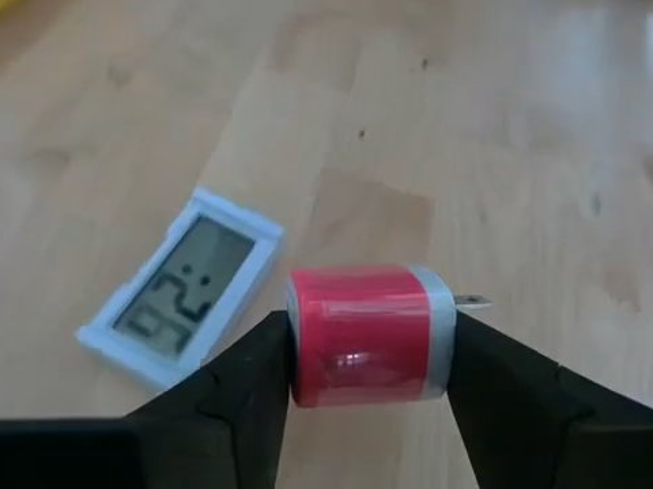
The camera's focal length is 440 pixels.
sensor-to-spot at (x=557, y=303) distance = 0.174 m
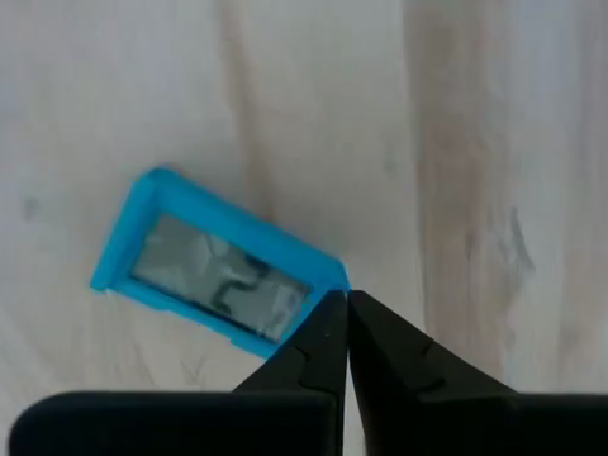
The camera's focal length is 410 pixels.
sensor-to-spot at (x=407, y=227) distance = 0.125 m
